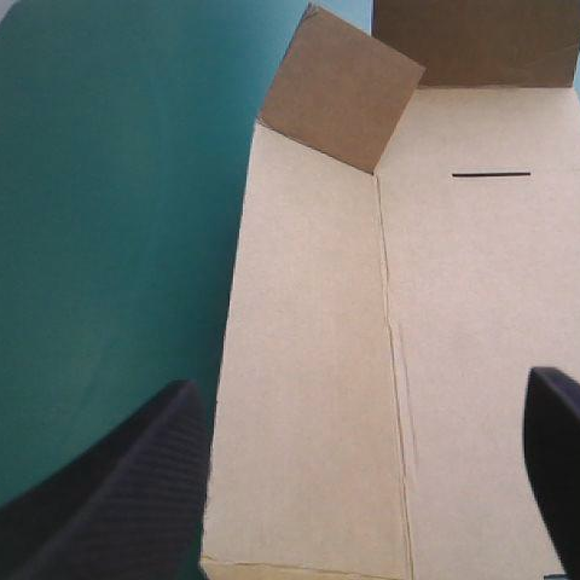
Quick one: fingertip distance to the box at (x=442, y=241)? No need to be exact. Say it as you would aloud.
Thirty centimetres
